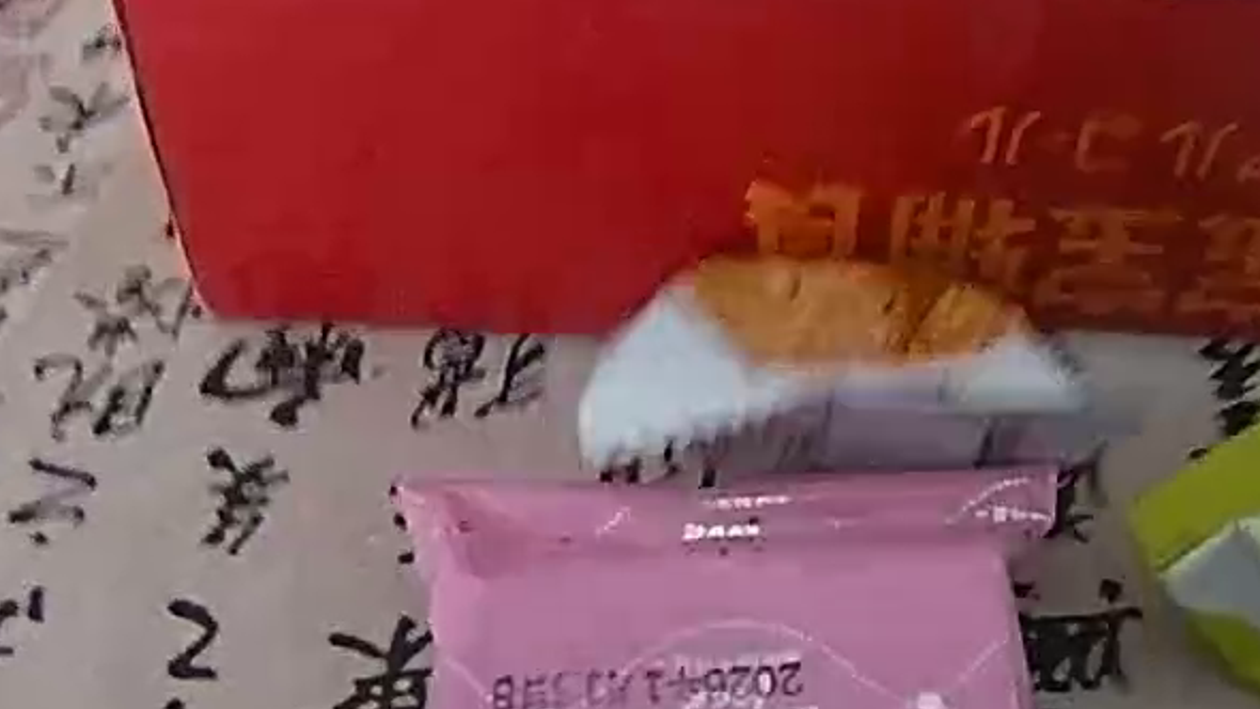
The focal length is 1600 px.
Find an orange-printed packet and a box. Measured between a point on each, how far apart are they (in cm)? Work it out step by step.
Orange-printed packet: at (748, 364), depth ≈ 20.7 cm
Box: at (381, 131), depth ≈ 21.5 cm
Gap across the image ≈ 6.0 cm
Depth gap = 21.5 − 20.7 = 0.8 cm
Total distance = √(gap across the image² + depth gap²) = √(6.0² + 0.8²) = 6.1 cm
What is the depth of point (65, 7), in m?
0.321
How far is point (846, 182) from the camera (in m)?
0.216
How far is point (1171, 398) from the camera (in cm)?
23.5
